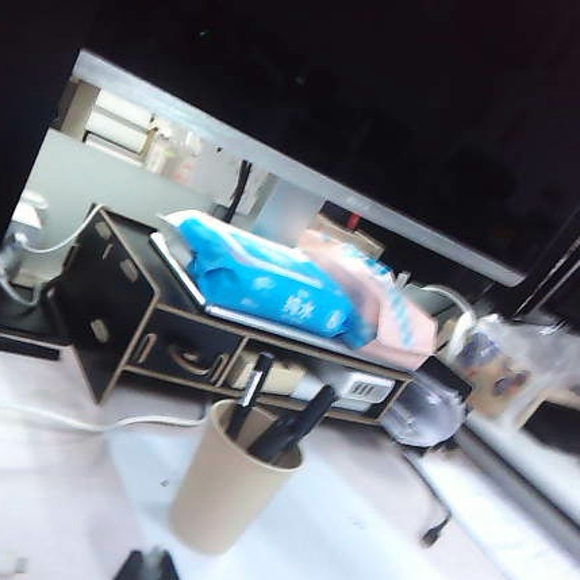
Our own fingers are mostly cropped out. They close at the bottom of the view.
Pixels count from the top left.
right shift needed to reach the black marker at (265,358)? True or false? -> True
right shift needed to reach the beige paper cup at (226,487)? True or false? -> True
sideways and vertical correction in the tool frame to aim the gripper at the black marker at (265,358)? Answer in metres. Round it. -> You'd move 0.05 metres right and 0.16 metres down.
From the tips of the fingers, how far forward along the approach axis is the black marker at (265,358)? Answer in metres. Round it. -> 0.32 metres in the pointing direction.
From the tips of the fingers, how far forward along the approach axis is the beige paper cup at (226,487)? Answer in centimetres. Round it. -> Roughly 24 centimetres ahead of the tips.
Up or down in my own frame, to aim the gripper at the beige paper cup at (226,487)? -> It's down in the gripper's frame.
